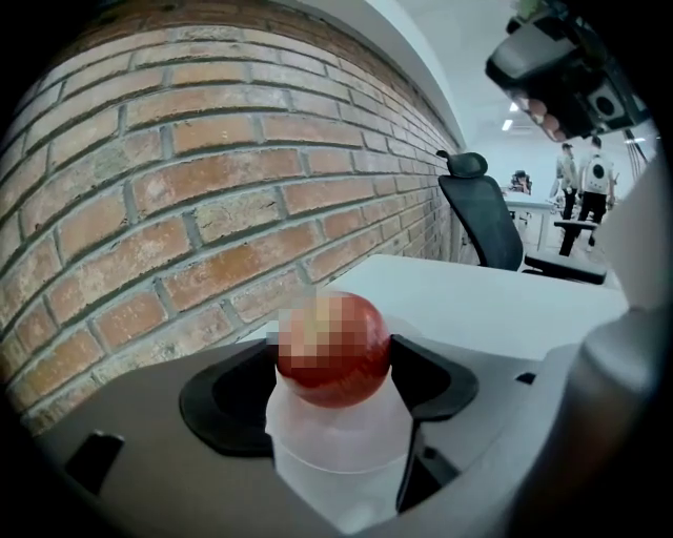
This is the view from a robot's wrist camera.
> If you measured from the camera, would pixel (384,398) or pixel (387,187) be closer?
pixel (384,398)
> depth of pixel (373,330)
(in cm) Roughly is fine. Write numbers in words.
eight centimetres
> In this photo, does pixel (338,250) lie less than 10 centimetres from the point the shot was taken from?
no
> camera distance: pixel (456,291) less than pixel (307,330)?
no
> How far away from the viewer does pixel (230,240) sit in cm? Roughly is fine. Write numbers in words.
seventeen centimetres
> I'd like to know the distance between pixel (384,398) and pixel (387,187). (in cm) Roughly is fine. Write numbers in words.
forty-three centimetres
